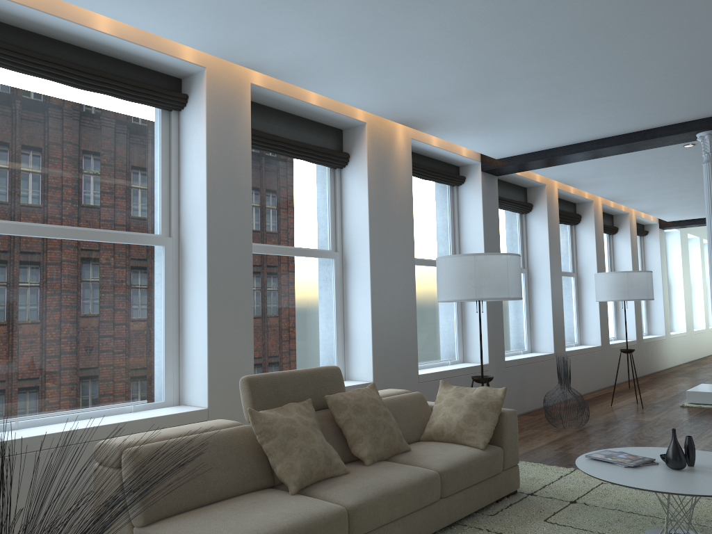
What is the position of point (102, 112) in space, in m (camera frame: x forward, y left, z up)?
(4.06, 1.67, 1.01)

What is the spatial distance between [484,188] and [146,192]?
417cm

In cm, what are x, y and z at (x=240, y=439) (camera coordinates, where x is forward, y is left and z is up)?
(322, 61, -90)

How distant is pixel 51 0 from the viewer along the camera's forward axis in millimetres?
3482

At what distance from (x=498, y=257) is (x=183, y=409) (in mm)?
2586

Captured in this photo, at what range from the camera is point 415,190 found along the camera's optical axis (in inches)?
267

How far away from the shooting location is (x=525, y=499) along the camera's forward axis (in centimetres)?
409

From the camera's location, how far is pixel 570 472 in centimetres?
475

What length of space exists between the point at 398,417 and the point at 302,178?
2.33 meters

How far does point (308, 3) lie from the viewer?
3417 mm

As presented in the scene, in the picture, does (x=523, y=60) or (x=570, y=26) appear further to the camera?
(x=523, y=60)

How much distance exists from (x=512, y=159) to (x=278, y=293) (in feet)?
10.9

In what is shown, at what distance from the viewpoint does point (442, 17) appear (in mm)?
3617

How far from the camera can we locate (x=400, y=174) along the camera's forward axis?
593 centimetres

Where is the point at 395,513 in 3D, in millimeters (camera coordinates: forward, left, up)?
(3161, -201, -1264)

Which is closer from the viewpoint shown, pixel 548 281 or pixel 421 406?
pixel 421 406

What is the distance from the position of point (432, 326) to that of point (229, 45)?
3883mm

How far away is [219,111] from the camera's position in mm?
4329

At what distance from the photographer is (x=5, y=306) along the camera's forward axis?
3.50 metres

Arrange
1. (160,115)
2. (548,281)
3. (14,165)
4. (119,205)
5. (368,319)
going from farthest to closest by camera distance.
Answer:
(548,281)
(368,319)
(160,115)
(119,205)
(14,165)

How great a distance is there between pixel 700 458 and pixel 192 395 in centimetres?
317

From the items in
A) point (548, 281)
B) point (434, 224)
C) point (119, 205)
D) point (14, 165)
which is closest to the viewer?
point (14, 165)

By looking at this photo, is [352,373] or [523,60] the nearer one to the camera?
[523,60]
